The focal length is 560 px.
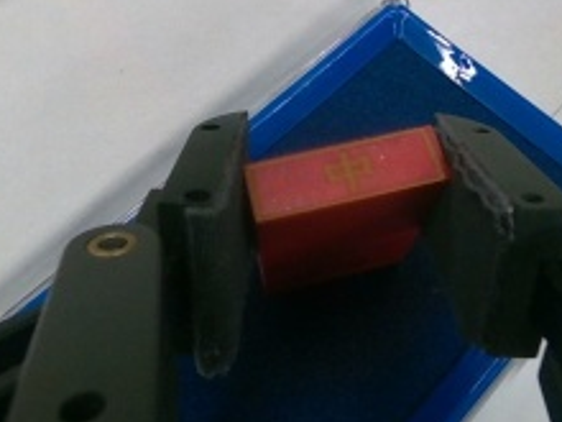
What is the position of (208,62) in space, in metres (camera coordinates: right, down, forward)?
(-0.021, -0.044, 0.166)

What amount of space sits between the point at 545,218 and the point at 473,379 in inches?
2.26

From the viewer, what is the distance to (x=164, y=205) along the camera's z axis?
7.6cm

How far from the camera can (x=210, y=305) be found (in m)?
0.078

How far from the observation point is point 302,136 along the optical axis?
5.47 inches

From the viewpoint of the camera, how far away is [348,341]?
120 millimetres

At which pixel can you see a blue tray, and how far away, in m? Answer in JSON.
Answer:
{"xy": [524, 129], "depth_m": 0.140}

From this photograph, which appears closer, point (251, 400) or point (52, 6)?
point (251, 400)

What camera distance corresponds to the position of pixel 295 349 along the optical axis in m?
0.119

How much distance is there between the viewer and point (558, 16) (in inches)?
6.82

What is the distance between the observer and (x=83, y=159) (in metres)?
0.153

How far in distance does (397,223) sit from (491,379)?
4.7 centimetres

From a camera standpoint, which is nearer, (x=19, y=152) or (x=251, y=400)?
(x=251, y=400)

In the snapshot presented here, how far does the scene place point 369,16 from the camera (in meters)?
0.149

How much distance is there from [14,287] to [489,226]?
116 millimetres

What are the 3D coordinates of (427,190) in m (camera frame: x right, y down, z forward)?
(0.023, -0.003, 0.084)

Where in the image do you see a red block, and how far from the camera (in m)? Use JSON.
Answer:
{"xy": [343, 205], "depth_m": 0.081}

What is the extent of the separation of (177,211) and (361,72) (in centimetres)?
8.8
